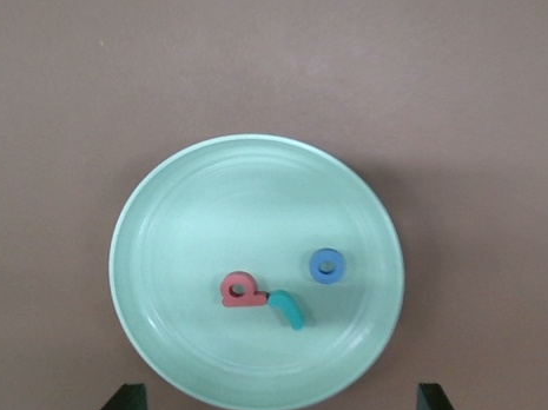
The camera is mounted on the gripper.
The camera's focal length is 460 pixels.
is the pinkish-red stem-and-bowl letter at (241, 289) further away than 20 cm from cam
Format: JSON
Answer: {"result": true}
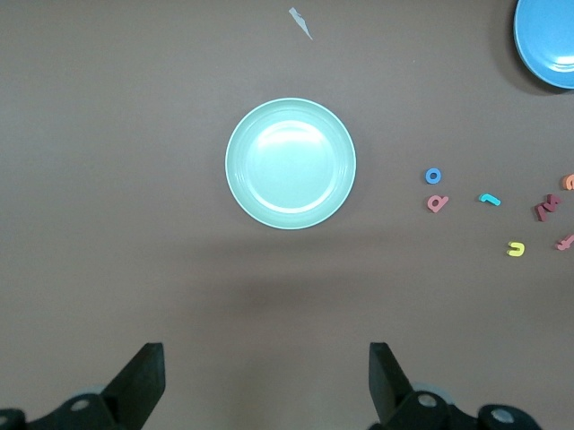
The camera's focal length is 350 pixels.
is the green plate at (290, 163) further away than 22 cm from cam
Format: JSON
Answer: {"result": true}
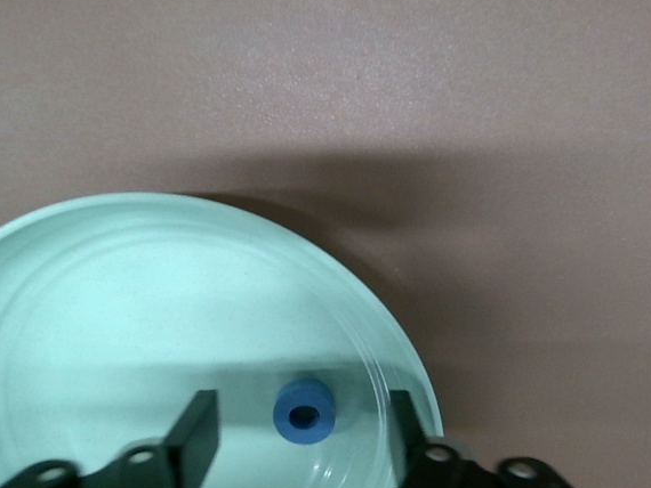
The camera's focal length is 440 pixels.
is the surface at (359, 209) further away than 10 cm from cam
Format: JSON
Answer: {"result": true}
